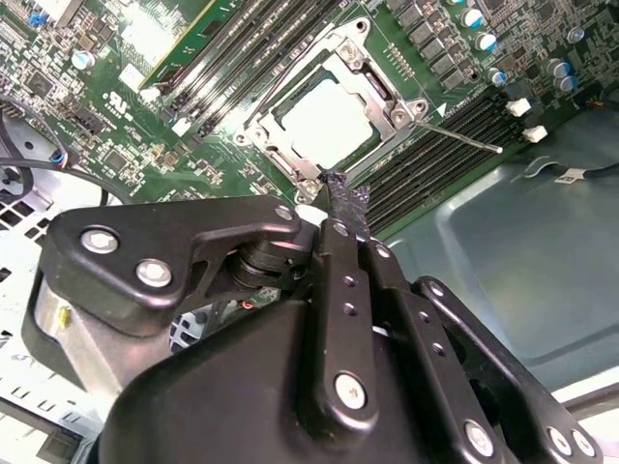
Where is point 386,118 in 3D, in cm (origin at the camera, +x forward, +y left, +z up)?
(22.1, -4.5, 6.4)

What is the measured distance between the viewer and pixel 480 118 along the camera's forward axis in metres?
0.221

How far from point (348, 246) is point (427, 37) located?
144mm

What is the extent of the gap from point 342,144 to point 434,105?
5.7cm

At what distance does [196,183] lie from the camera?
0.842ft

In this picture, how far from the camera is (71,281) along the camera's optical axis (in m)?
0.068

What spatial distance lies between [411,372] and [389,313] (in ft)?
0.063

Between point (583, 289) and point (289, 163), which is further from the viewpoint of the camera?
point (289, 163)

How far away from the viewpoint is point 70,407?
0.881ft

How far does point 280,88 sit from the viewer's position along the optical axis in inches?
8.56

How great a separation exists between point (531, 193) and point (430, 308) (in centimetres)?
15.2

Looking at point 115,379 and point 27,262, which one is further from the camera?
point 27,262

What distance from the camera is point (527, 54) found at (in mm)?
204

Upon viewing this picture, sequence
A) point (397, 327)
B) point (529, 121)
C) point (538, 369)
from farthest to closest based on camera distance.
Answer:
point (529, 121)
point (538, 369)
point (397, 327)

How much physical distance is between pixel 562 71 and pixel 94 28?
0.828 ft

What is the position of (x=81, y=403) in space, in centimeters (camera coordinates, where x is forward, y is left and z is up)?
(26.8, 16.0, -12.3)

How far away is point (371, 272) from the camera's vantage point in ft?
0.363

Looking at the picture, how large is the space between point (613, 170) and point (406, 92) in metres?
0.109

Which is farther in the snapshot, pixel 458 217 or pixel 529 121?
pixel 458 217

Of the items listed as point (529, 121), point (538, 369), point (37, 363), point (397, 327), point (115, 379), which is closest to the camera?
point (115, 379)

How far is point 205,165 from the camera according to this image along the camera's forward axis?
0.815ft

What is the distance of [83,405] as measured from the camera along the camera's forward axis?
10.61 inches

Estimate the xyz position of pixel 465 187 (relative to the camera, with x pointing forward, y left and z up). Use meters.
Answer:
(0.249, -0.103, 0.028)
